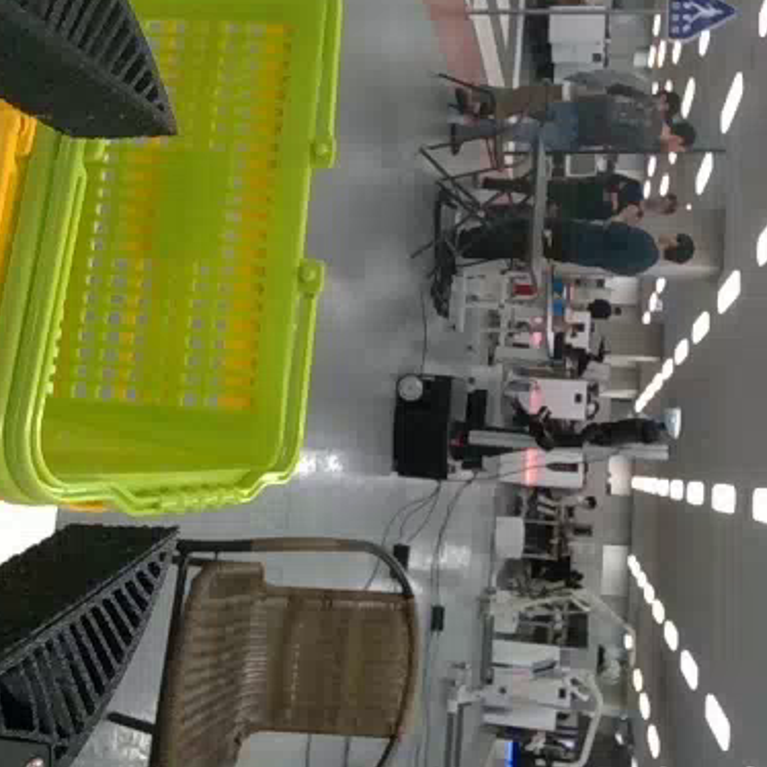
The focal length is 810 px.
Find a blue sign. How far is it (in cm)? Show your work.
Pixel: (696, 13)
Edge pixels: (669, 12), (735, 12)
Span in the image = 735 - 669 = 66 px
Physical span ≈ 47.7 cm
Depth = focal length × physical span / span in the image = 810 × 47.7 / 66 = 585.4 cm
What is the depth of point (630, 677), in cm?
927.4
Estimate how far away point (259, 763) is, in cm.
304.3
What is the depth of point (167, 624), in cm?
217.0
